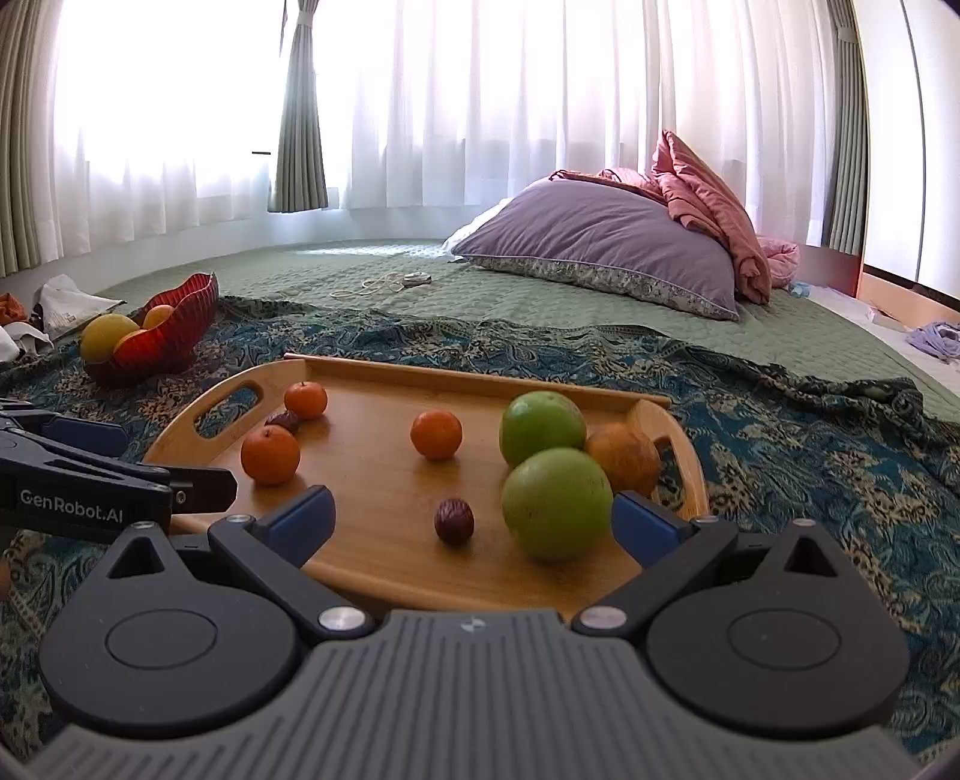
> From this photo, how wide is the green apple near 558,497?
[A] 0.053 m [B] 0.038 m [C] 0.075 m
A
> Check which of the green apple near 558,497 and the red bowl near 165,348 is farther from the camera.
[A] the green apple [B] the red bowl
B
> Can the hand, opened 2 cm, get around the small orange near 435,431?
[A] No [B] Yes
A
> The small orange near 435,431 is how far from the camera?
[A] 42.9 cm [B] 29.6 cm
B
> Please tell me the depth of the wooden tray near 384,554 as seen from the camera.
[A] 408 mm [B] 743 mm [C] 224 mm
C
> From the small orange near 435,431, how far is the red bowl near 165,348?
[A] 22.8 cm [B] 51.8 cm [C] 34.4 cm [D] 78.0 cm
C
